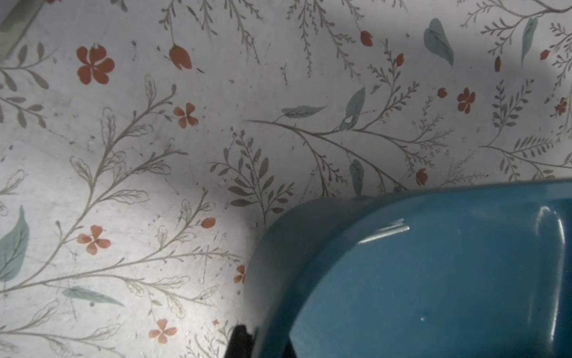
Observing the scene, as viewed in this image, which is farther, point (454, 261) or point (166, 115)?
point (454, 261)

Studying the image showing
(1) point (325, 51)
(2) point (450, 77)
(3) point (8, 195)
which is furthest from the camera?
(2) point (450, 77)

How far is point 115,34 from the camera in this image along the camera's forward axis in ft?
0.38

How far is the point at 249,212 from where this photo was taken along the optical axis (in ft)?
0.50

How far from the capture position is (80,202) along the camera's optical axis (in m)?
0.12

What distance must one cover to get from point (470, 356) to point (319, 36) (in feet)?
0.69

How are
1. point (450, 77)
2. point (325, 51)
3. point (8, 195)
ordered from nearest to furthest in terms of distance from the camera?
point (8, 195)
point (325, 51)
point (450, 77)

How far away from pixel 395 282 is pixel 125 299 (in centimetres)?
14.9

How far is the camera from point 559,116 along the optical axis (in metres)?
0.25

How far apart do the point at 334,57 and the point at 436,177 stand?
11.1 centimetres

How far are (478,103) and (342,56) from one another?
0.381ft

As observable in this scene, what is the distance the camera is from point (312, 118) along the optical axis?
16.0cm

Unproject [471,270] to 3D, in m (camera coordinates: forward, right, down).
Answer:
(0.181, 0.115, 0.054)

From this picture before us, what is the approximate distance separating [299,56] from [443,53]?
0.10 metres

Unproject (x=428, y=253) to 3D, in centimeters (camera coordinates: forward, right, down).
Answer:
(16.6, 8.3, 4.2)

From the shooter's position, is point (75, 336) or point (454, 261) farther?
point (454, 261)

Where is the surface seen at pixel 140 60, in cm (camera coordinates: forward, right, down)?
(12.1, -7.0, -5.3)

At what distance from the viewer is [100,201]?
120 mm

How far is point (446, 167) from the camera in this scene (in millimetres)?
206

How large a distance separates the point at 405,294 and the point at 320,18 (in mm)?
155

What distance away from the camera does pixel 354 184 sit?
6.97 inches

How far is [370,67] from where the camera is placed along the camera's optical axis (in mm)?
171

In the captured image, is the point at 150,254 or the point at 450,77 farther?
the point at 450,77
